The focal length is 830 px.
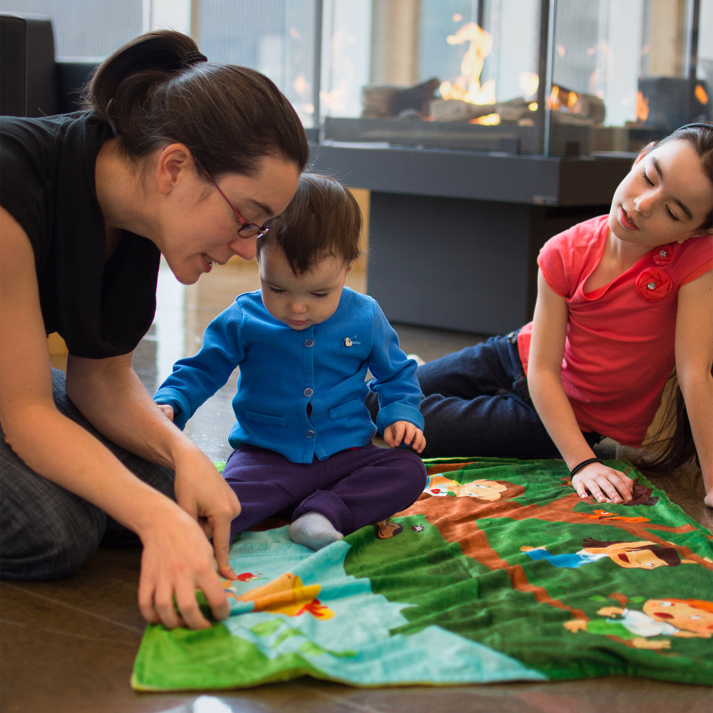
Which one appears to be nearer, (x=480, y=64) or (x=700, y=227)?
(x=700, y=227)

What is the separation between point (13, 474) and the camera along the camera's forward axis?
103 centimetres

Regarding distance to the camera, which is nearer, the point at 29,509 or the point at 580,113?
the point at 29,509

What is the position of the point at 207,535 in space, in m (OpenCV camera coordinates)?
(-0.19, 0.23, 1.07)

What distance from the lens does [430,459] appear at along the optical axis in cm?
167

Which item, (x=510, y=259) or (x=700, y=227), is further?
(x=510, y=259)

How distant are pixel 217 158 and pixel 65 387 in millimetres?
463

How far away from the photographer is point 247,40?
416 centimetres

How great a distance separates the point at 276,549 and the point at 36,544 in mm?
323

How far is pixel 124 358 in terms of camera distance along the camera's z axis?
3.99 feet

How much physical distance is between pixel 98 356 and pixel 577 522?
0.79 meters

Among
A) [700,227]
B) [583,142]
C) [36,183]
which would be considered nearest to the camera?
[36,183]

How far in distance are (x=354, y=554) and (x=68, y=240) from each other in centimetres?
56

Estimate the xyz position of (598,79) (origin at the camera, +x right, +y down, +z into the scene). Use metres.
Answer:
(0.80, -0.92, 2.75)

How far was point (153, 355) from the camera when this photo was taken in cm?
239

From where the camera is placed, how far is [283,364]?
1310 mm

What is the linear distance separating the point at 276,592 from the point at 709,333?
37.1 inches

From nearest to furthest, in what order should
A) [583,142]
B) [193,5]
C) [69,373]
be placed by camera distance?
[69,373]
[583,142]
[193,5]

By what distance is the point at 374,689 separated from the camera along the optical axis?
0.87 meters

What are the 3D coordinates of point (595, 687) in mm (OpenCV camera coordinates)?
(256, 356, 893)

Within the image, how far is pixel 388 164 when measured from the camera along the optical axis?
283 centimetres

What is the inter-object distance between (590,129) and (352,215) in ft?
5.34

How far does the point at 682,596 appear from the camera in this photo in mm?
1081
